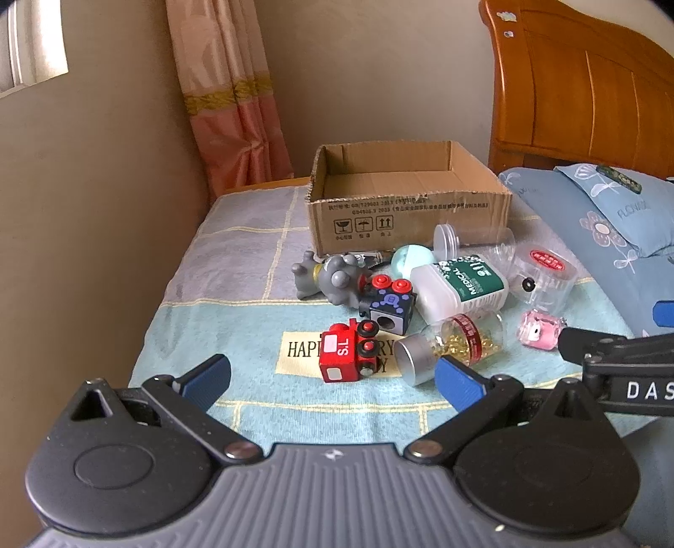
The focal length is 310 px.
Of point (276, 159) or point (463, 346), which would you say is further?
point (276, 159)

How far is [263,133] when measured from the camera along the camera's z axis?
78.6 centimetres

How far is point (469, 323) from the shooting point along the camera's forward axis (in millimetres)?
235

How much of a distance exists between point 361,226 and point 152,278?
51.7cm

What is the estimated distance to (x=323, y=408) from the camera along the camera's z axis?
0.784ft

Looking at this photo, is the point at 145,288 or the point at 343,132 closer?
the point at 145,288

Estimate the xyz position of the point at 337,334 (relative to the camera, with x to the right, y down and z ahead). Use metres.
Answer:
(0.003, 0.044, 0.264)

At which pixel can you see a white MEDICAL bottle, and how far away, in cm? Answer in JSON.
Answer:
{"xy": [459, 285], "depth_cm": 27.2}

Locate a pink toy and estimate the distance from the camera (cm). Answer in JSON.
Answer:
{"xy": [538, 330], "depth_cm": 24.2}

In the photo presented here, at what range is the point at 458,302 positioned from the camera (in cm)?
26.0

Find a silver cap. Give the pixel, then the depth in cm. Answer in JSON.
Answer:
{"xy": [415, 361], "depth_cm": 22.1}

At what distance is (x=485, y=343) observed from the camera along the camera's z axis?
0.754 feet

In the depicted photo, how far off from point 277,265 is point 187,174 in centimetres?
54.9

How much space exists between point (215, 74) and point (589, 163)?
108.1 centimetres

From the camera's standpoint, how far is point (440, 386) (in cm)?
12.6

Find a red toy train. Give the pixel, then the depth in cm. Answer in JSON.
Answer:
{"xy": [347, 352], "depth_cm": 24.7}

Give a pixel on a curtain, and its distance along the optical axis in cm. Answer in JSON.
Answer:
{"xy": [227, 92], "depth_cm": 62.7}

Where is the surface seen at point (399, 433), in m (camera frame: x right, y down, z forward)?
(0.050, 0.115, 0.216)

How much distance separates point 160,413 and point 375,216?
315mm

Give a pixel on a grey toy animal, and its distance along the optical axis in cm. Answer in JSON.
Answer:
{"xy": [328, 276], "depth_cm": 30.3}

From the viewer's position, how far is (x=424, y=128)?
96.8 centimetres

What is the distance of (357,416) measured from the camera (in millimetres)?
232

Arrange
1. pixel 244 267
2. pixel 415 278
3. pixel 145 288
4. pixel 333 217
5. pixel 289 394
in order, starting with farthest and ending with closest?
pixel 145 288 → pixel 244 267 → pixel 333 217 → pixel 415 278 → pixel 289 394
